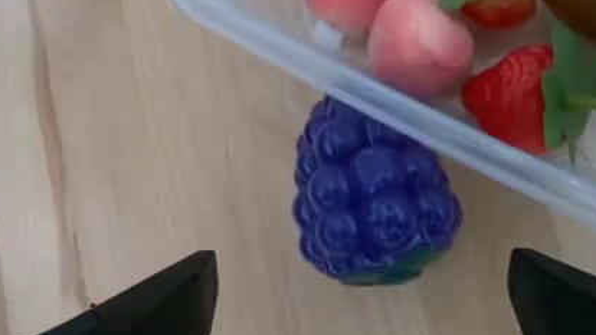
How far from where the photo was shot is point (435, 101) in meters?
0.152

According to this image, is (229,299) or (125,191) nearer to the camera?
(229,299)

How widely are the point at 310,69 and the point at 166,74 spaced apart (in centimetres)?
10.0

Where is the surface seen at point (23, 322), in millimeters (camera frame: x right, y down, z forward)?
(-126, 72, 215)

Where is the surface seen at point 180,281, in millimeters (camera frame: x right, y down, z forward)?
(-22, 21, 87)

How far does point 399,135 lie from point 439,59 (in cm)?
2.8

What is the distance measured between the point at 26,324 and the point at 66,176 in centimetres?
7.1

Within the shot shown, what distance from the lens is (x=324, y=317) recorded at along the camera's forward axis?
6.61 inches

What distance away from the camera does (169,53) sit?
20.4 centimetres

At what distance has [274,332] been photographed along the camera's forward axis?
174mm

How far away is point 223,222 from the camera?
186 millimetres

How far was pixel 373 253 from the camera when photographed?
12.0cm

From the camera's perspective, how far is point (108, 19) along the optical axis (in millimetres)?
217

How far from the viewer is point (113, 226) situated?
20.4 cm

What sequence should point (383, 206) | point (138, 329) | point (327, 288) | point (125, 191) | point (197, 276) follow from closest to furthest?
1. point (138, 329)
2. point (197, 276)
3. point (383, 206)
4. point (327, 288)
5. point (125, 191)

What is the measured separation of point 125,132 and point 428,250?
5.65 inches

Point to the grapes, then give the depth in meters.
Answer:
(372, 202), 0.120 meters

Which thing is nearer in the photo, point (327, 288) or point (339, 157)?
point (339, 157)
